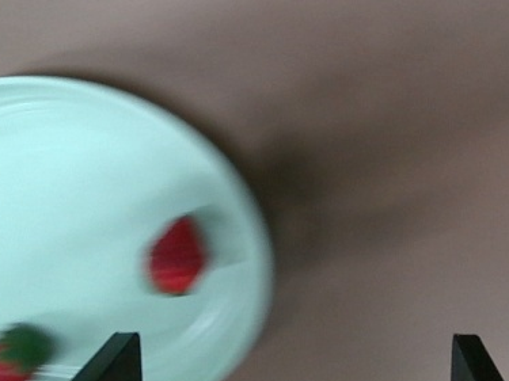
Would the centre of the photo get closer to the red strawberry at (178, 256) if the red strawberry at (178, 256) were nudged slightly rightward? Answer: yes
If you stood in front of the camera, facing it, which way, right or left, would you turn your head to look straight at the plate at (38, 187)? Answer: right
